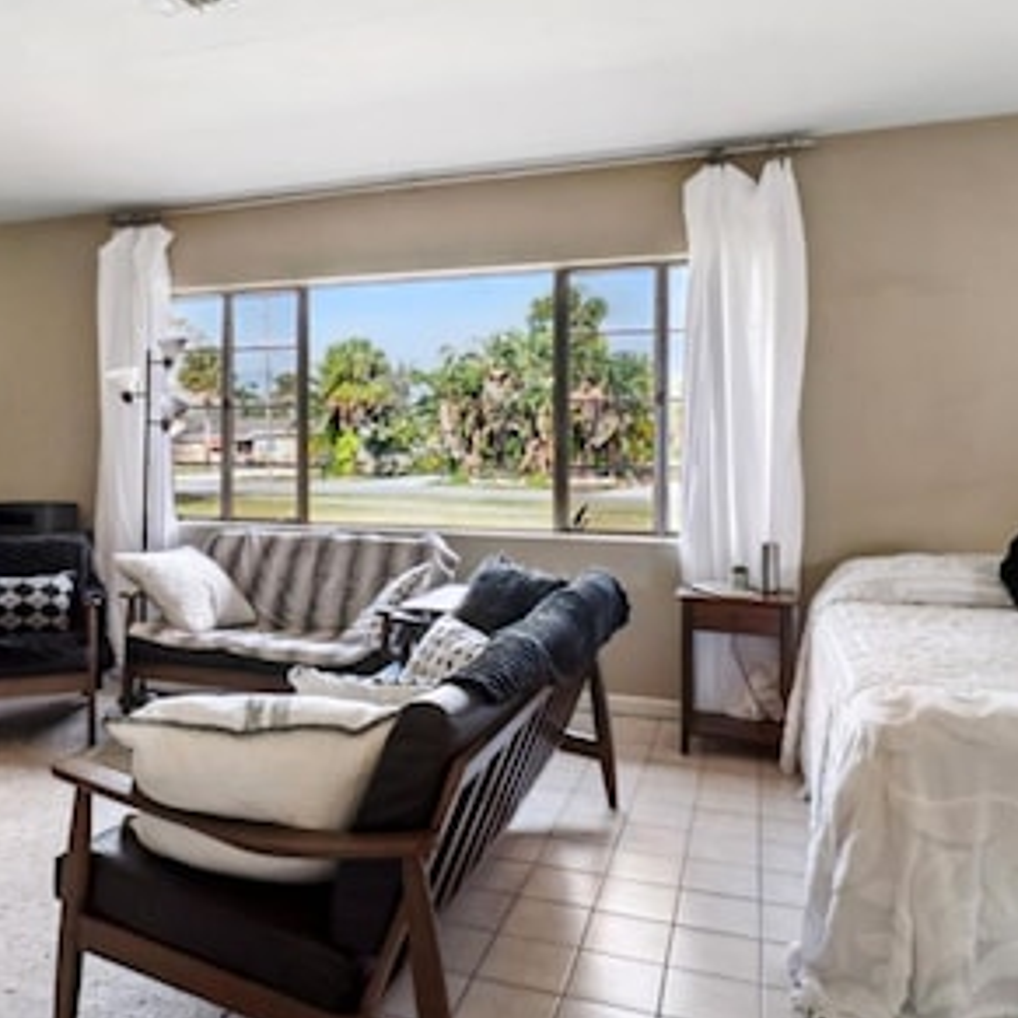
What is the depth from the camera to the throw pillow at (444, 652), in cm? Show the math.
Opposite edges: (406, 684), (467, 623)
Real size parallel to the image plane ≈ 23.2 cm
Size in the image = √((467 - 406)² + (684 - 623)²) = 86 px
Focal length ≈ 910 px
Depth = focal length · real size / size in the image = 910 · 23.2 / 86 = 245.5 cm
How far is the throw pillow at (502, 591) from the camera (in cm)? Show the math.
Opposite edges: (453, 614), (564, 580)
Real size parallel to the image plane ≈ 38.4 cm
Size in the image = √((564 - 453)² + (614 - 580)²) = 116 px
Depth = focal length · real size / size in the image = 910 · 38.4 / 116 = 301.2 cm
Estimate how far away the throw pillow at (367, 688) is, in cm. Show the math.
Opposite edges: (288, 673), (429, 691)
Real size parallel to the image plane ≈ 30.4 cm
Size in the image = √((429 - 288)² + (691 - 673)²) = 142 px
Depth = focal length · real size / size in the image = 910 · 30.4 / 142 = 194.8 cm
